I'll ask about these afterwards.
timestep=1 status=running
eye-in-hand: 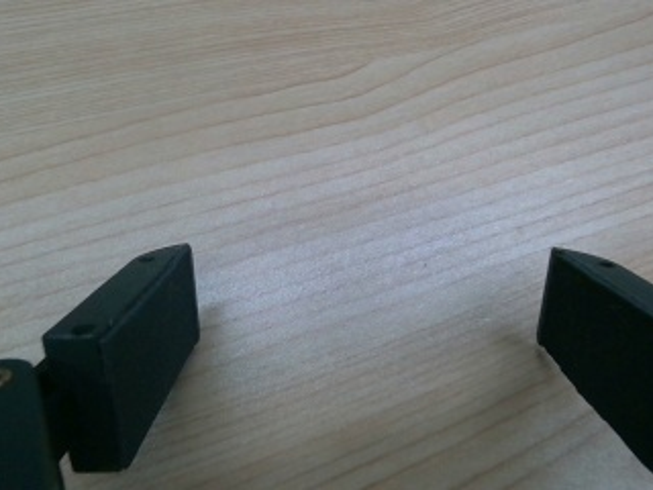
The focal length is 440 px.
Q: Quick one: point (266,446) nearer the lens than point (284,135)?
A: Yes.
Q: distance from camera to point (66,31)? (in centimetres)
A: About 15.1 centimetres from the camera.
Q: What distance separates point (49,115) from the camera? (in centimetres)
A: It's about 13.4 centimetres away.
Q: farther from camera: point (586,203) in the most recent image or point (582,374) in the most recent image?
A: Point (586,203) in the most recent image, I'd say.
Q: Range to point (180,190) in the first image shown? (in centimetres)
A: Roughly 12.3 centimetres.
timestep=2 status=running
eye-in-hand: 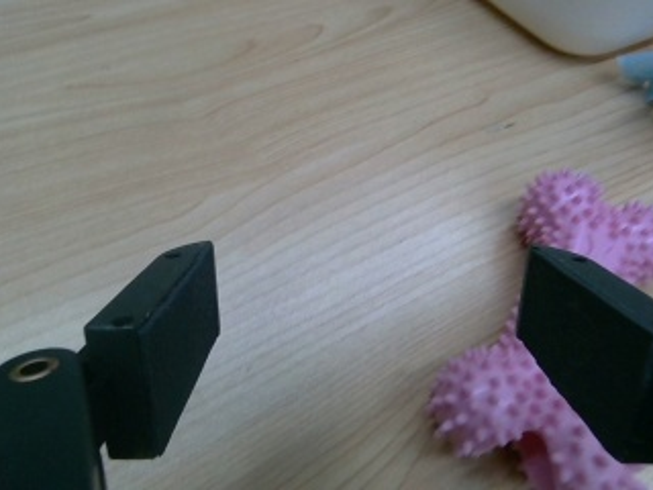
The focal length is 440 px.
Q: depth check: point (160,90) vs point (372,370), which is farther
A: It's point (160,90).
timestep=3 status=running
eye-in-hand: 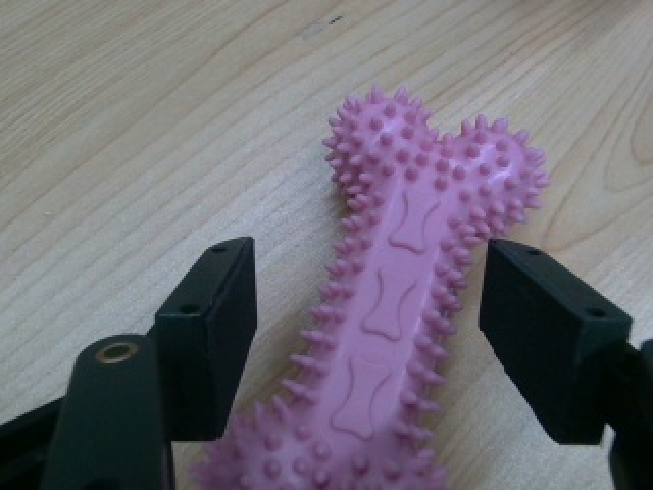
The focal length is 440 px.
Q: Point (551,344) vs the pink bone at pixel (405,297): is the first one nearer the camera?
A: Yes.
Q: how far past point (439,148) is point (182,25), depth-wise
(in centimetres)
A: Point (182,25) is 5.1 centimetres farther back.
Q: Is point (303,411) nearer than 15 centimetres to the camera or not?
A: Yes.
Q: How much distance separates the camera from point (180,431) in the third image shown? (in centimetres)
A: Estimated at 7.1 centimetres.
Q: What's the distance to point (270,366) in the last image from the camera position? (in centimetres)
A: Maybe 12.1 centimetres.
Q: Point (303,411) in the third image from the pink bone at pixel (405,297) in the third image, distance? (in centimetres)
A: About 3.2 centimetres.
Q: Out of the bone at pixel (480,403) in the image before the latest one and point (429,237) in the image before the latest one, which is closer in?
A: The bone at pixel (480,403) in the image before the latest one is closer.
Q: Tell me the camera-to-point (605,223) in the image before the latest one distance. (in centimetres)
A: Looks like 15.7 centimetres.
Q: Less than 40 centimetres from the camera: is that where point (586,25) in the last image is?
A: Yes.
